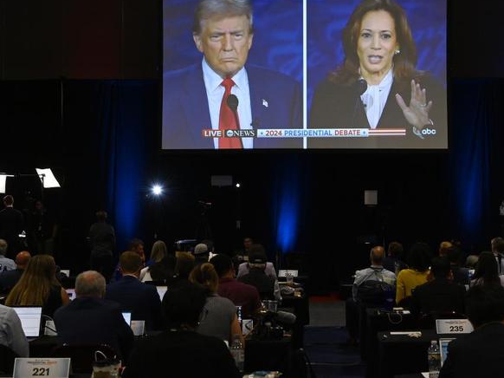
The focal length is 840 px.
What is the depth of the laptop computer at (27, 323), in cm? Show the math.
Edge pixels: (27, 306), (27, 337)
Real size ≈ 20.1 cm
Size in pixels = 337 - 306 = 31 px
Depth = focal length · real size / size in pixels = 840 · 20.1 / 31 = 544.6 cm
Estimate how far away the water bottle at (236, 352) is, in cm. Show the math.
Edge pixels: (239, 334), (240, 371)
Real size ≈ 19.9 cm
Size in pixels = √((240 - 239)² + (371 - 334)²) = 37 px
Depth = focal length · real size / size in pixels = 840 · 19.9 / 37 = 451.8 cm
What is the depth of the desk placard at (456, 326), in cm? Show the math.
Edge pixels: (435, 327), (472, 326)
Real size ≈ 22.7 cm
Size in pixels = √((472 - 435)² + (327 - 326)²) = 37 px
Depth = focal length · real size / size in pixels = 840 · 22.7 / 37 = 515.4 cm
